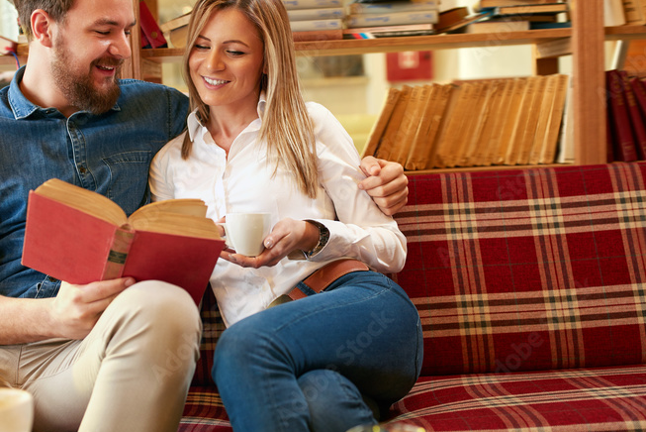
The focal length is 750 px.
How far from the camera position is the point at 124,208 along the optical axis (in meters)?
1.73

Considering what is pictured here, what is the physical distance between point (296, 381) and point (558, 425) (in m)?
0.50

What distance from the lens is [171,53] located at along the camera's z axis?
2224mm

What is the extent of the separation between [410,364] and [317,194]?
0.44 m

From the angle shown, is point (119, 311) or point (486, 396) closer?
point (119, 311)

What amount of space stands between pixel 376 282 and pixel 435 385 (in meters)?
0.28

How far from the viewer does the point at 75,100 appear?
172 cm

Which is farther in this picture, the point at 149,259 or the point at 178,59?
the point at 178,59

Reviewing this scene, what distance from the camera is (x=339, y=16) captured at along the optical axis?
7.49 feet

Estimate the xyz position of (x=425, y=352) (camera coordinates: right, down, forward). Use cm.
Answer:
(24, 32, 178)

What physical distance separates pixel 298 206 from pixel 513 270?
0.56m

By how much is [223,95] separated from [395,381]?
743 mm

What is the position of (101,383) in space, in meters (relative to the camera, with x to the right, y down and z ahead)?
(-0.37, 0.28, 1.22)

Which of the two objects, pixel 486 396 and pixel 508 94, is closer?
pixel 486 396

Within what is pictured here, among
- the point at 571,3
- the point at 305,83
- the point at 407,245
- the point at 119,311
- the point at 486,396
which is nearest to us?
the point at 119,311

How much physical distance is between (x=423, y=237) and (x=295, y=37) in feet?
2.52

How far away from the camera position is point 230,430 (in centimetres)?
141

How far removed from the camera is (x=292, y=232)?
4.88 feet

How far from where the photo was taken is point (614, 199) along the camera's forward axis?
1.89 m

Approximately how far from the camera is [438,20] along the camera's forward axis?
2.41 meters

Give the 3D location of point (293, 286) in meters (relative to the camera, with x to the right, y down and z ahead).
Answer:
(-0.07, 0.15, 1.64)

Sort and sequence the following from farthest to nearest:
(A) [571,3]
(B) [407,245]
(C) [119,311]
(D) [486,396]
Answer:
1. (A) [571,3]
2. (B) [407,245]
3. (D) [486,396]
4. (C) [119,311]

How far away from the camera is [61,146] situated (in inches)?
67.0
